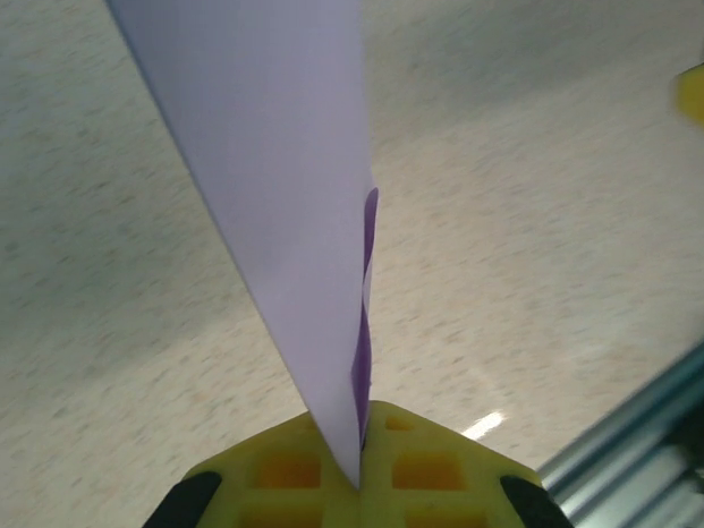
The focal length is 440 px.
How far apart are point (573, 42) and point (93, 379) in real space, point to point?
=> The 3D distance between point (573, 42) and point (93, 379) comes to 490 millimetres.
Looking at this photo, what's the depth of point (93, 379)?
=> The z-distance from the camera to point (93, 379) is 263 millimetres.
Along the viewing direction, how far away is point (147, 431)?
=> The z-distance from the camera to point (147, 431) is 265 millimetres.
Of point (26, 168) and point (573, 42), which sits deeper in the scene?
=> Of point (26, 168) and point (573, 42), the camera is farther from point (573, 42).
If you stretched a string from point (147, 431) straight to point (540, 307), how long would it be?
=> Point (147, 431) and point (540, 307) sit about 293 millimetres from each other.
